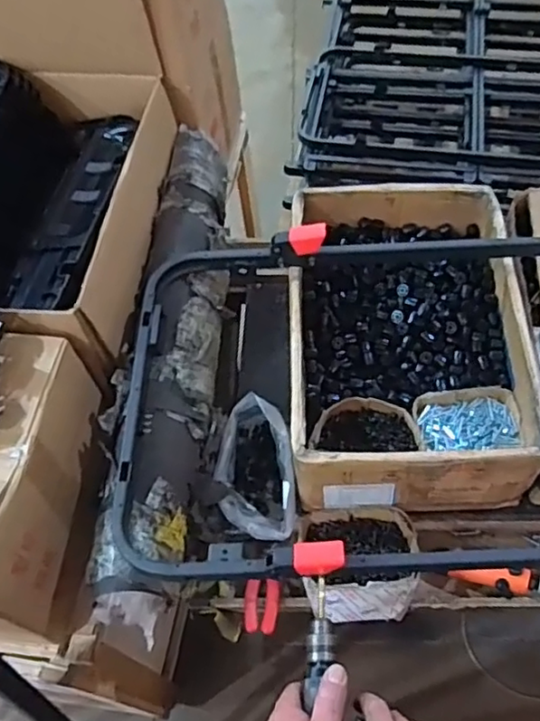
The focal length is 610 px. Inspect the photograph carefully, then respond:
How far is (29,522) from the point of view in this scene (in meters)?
0.767

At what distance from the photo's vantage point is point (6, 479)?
0.745 metres

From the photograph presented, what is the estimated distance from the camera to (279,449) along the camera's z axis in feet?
3.023

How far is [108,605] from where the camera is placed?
0.730 meters

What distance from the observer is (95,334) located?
87.3 cm

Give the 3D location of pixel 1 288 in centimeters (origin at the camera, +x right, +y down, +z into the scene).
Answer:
(-40.4, -10.6, 98.4)

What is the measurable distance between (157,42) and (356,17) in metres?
1.688

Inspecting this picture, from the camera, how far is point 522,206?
3.589 ft

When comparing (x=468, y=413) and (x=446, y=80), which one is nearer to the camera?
(x=468, y=413)

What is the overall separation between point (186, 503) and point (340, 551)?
28.3cm

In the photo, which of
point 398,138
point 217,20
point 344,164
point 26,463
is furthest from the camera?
point 398,138

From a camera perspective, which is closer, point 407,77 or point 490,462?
point 490,462

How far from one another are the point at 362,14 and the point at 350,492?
7.399 feet

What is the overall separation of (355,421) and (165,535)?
349 mm

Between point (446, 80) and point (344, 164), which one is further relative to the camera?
point (446, 80)

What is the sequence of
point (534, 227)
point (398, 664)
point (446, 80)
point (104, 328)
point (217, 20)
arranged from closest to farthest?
1. point (104, 328)
2. point (534, 227)
3. point (217, 20)
4. point (398, 664)
5. point (446, 80)

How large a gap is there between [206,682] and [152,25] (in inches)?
52.98

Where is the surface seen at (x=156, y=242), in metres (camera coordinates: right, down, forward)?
(-0.189, -0.195, 1.074)

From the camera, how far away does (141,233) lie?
104.9cm

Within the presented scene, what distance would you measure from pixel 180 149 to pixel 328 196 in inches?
11.45

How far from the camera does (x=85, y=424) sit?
90.4 cm

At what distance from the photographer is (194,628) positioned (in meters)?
1.445

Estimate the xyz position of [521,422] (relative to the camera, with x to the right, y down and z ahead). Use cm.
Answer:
(38.2, 9.3, 89.2)
